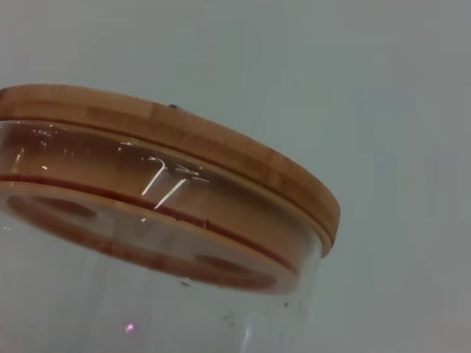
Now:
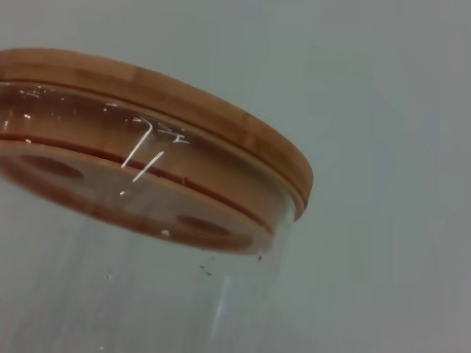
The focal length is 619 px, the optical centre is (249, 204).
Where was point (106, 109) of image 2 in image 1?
[120, 148]
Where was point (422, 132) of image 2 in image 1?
[451, 163]
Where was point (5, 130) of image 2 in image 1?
[16, 171]
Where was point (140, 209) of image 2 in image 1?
[157, 249]
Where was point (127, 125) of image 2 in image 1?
[143, 165]
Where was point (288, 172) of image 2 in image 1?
[315, 211]
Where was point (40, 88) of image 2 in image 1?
[52, 127]
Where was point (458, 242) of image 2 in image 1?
out of view
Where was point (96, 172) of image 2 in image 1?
[111, 214]
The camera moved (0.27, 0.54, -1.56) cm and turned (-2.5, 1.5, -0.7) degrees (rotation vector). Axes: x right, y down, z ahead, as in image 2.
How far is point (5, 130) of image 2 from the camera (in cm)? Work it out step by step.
In image 1: (16, 171)
Lens distortion: small
Corrected for the turn = (16, 171) rotated by (2.5, -1.5, 0.7) degrees = (-3, 140)
Shift in y = 140 - 130 = 10 px
Pixels from centre = 140 - 204 = -64 px
Depth = (focal length · move down - pixels from centre · move ahead) / shift = (619 · 0.54 - (-64) · (-1.56)) / 10 = (334.26 - 99.84) / 10 = 234.42 / 10 = 23.4 cm
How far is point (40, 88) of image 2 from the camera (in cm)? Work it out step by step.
In image 1: (52, 127)
Lens distortion: small
Corrected for the turn = (52, 127) rotated by (2.5, -1.5, 0.7) degrees = (34, 96)
Shift in y = 96 - 88 = 8 px, too small to triangulate
Depth by eye ≈ 22.4 cm
